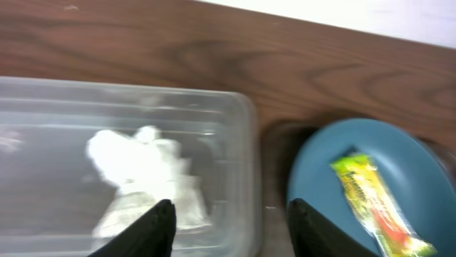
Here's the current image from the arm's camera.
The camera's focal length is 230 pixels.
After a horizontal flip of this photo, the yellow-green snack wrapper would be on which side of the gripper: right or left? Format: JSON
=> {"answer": "left"}
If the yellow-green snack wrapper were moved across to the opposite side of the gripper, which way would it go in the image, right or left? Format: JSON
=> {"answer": "left"}
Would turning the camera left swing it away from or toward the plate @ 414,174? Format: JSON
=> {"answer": "away from"}
